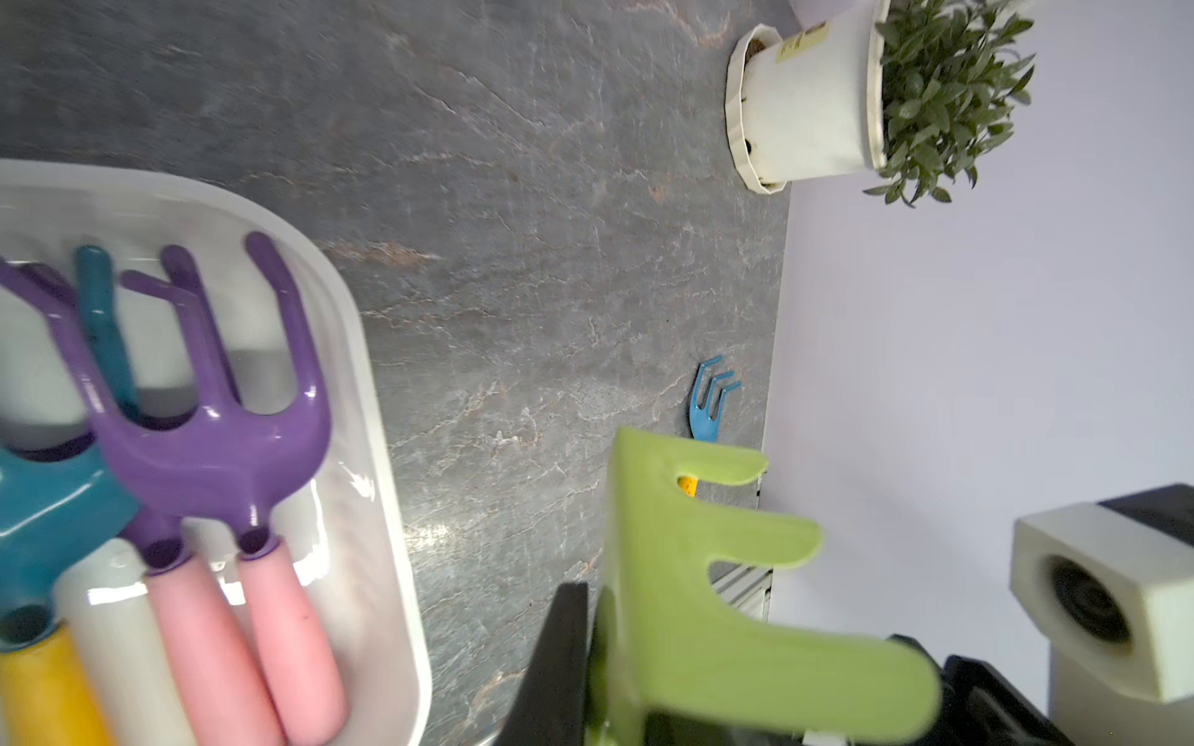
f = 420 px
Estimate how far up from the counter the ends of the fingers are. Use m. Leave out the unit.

0.180

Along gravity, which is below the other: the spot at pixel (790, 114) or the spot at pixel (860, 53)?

spot at pixel (790, 114)

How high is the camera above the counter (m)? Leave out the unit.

0.241

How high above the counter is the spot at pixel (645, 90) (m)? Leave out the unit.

0.000

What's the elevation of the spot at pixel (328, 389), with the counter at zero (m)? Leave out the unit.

0.042

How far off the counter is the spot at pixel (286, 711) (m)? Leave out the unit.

0.024

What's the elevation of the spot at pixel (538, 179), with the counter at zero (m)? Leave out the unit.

0.000

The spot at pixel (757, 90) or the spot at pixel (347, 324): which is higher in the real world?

spot at pixel (347, 324)

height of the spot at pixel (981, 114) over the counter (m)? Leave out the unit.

0.209

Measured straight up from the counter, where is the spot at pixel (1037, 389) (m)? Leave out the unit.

0.273

